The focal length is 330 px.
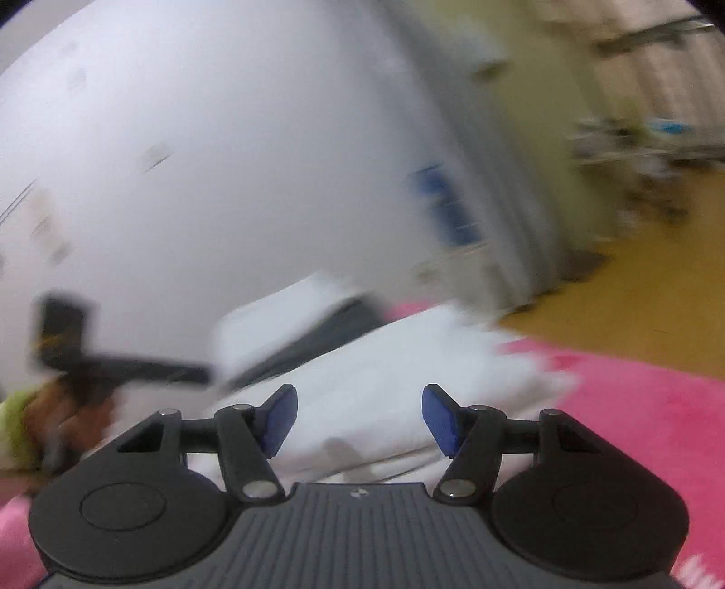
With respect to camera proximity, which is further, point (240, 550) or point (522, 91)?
point (522, 91)

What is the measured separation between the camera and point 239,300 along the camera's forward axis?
1332mm

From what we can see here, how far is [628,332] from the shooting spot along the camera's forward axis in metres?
0.89

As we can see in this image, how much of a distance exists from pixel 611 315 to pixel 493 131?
2.763 feet

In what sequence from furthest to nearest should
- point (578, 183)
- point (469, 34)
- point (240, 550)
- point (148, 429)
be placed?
point (578, 183)
point (469, 34)
point (148, 429)
point (240, 550)

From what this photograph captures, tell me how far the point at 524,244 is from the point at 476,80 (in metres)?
0.73

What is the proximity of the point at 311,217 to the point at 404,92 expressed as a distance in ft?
2.10

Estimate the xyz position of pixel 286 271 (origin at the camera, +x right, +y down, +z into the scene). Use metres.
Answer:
(-0.308, -0.163, 1.354)

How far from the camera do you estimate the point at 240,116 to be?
46.19 inches

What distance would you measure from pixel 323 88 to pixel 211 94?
19.37 inches

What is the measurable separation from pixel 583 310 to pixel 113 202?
79.21 inches

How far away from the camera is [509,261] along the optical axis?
4.284ft

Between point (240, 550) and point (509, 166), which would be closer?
point (240, 550)

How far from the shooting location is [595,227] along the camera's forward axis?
55.40 inches

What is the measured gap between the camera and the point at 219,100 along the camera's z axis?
113.2 centimetres

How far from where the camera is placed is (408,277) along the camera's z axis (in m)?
1.50

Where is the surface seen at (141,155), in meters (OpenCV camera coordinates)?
(-0.940, -0.663, 1.096)

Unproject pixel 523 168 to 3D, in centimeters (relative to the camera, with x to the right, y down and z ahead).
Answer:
(68.3, -59.9, 120.4)

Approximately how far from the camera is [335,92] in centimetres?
123.5

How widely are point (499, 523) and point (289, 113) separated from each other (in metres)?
1.49

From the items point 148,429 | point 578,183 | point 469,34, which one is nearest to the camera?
point 148,429

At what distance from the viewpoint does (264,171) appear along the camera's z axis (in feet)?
4.10
